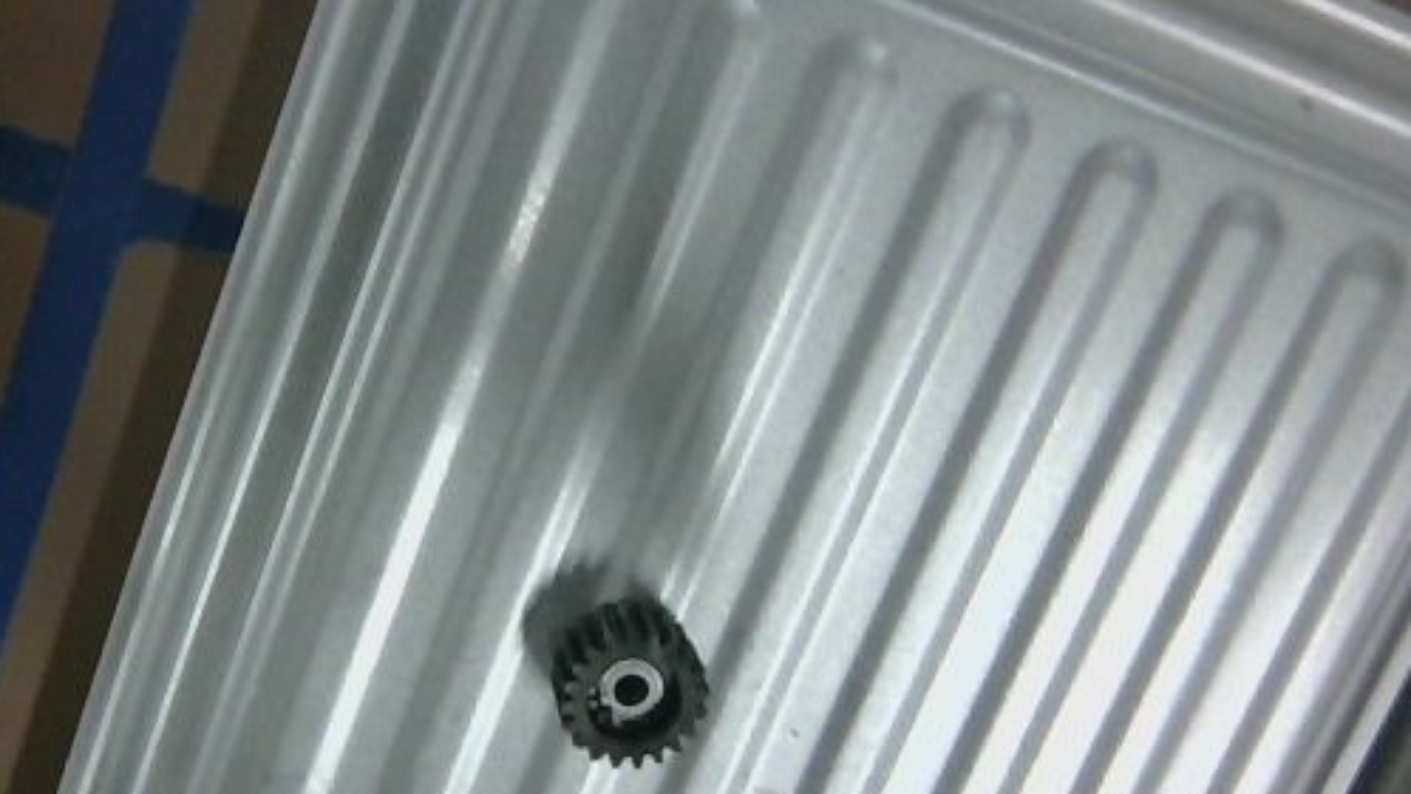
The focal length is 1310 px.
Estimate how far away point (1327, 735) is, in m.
0.203
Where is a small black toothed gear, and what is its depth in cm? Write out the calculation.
Position in the image: (630, 687)
Endpoints: (587, 617), (667, 751)
Span in the image = √((667 - 587)² + (751 - 617)²) = 156 px
Physical span ≈ 2.2 cm
Depth = focal length · physical span / span in the image = 1310 · 2.2 / 156 = 18.5 cm
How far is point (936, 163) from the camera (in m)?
0.183
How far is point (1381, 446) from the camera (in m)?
0.194
